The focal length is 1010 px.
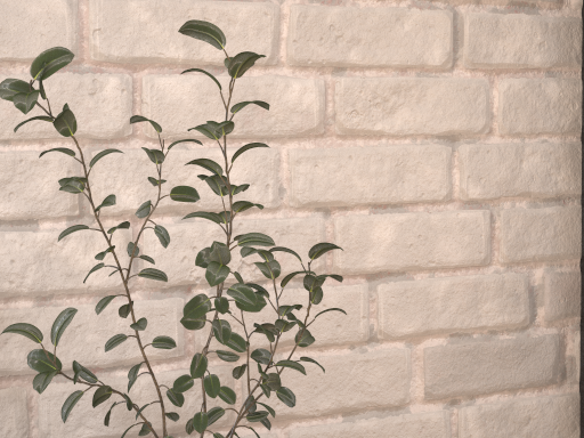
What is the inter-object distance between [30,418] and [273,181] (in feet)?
1.05

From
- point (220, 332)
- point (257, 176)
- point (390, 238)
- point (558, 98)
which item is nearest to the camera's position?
point (220, 332)

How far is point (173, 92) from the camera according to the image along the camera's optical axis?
957 millimetres

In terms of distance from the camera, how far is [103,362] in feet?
3.13

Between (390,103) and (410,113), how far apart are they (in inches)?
1.0

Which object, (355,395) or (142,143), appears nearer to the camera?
(142,143)

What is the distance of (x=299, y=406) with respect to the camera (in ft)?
3.41

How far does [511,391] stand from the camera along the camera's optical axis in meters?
1.15

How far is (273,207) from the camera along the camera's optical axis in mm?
1011

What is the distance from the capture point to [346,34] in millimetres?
1023

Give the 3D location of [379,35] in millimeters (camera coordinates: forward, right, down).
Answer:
(1039, 90, -190)

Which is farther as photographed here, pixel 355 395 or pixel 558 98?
pixel 558 98

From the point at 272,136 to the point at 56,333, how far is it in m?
0.31

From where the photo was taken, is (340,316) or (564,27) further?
(564,27)

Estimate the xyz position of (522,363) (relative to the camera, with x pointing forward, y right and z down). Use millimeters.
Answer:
(1147, 257, 160)

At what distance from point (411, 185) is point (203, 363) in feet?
1.24

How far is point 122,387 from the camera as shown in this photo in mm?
965

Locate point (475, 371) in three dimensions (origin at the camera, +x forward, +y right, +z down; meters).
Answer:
(1.12, 0.20, 0.16)

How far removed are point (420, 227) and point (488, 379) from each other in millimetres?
192

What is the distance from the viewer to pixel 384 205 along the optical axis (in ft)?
3.48

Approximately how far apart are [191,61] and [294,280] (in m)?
0.24

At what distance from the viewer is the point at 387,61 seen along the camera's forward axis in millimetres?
1045

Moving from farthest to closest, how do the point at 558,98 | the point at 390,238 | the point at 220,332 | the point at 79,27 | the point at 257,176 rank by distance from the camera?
the point at 558,98 → the point at 390,238 → the point at 257,176 → the point at 79,27 → the point at 220,332
